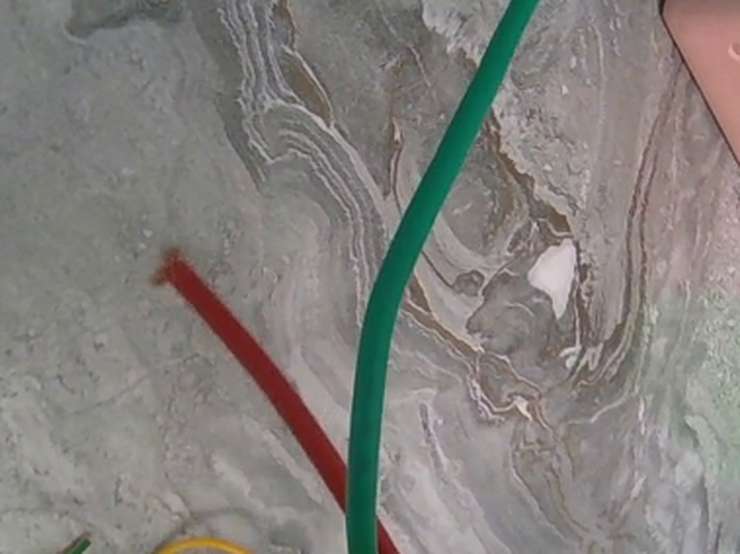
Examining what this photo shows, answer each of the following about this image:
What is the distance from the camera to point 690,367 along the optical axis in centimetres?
26.9

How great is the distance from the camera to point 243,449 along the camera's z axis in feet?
0.50

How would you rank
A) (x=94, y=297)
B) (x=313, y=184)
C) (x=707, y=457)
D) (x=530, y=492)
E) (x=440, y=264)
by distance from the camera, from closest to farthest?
(x=94, y=297)
(x=313, y=184)
(x=440, y=264)
(x=530, y=492)
(x=707, y=457)

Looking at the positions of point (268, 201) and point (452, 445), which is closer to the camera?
point (268, 201)

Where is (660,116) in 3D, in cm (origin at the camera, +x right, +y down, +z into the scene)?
(8.3, -4.6, 22.2)

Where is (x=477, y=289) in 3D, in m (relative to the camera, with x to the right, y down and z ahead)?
(0.026, 0.003, 0.187)

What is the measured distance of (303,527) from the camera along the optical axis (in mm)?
167

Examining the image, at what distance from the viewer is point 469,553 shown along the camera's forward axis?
8.23 inches

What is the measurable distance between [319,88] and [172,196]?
1.39 inches

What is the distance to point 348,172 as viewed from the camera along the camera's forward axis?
0.15 meters

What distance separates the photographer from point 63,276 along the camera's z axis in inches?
4.82

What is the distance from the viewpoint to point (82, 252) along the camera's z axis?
12.4 cm

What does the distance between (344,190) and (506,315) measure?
63mm

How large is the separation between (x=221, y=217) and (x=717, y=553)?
0.29m

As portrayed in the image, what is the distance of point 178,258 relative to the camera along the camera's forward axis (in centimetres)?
13.4

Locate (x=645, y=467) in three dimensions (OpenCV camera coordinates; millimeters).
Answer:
(97, 67, 264)

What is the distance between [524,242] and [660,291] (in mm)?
74

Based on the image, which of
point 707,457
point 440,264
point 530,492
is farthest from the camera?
point 707,457

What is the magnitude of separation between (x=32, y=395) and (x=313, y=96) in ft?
0.24

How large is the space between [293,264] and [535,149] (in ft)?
0.24

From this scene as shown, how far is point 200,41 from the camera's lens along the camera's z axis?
0.13 metres

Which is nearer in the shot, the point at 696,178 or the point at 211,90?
the point at 211,90

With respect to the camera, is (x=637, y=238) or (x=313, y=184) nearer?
(x=313, y=184)
